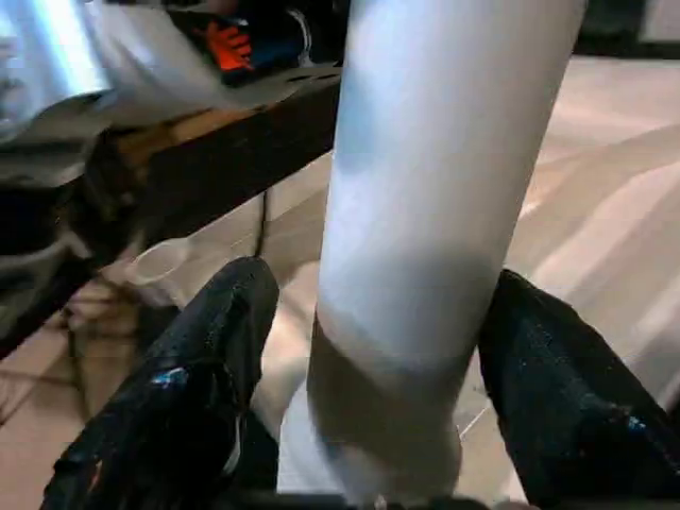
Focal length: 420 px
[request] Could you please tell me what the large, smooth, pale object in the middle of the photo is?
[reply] It is a white cylinder that looks like a tube.
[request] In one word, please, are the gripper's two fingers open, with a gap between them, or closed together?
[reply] Open
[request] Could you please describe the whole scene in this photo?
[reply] A large white cylinder fills the middle of the view, with a black gripper finger on each side of it. Behind it is a pale, striped-looking surface, with a dark beam-like structure on the left. At the top left there is also a dark item with a bright orange-red mark, and much of the picture is blurry.
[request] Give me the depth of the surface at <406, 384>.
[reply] 87 mm
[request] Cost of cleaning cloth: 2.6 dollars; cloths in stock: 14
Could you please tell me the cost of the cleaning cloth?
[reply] The cleaning cloth costs 2.6 dollars.
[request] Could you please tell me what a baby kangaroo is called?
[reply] A joey
